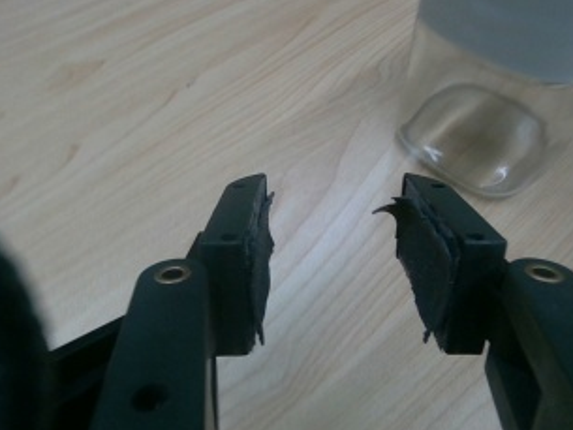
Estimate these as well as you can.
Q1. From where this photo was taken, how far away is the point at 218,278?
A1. Approximately 8.1 cm

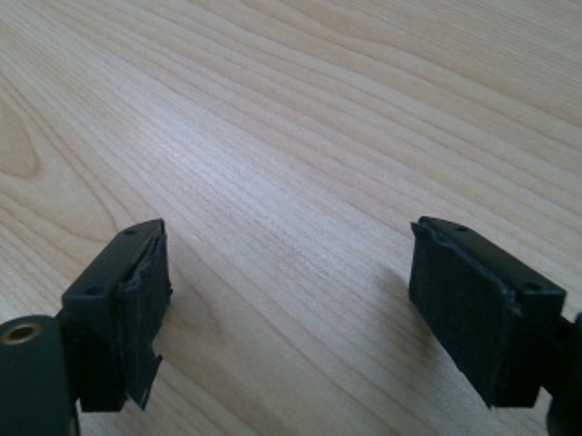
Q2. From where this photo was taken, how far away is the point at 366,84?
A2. Approximately 15.2 cm

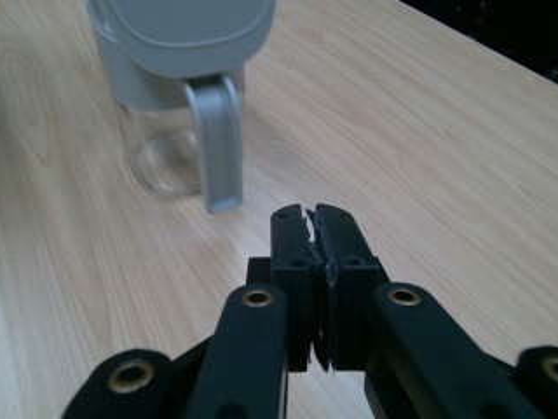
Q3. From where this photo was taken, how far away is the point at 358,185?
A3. Approximately 27.6 cm

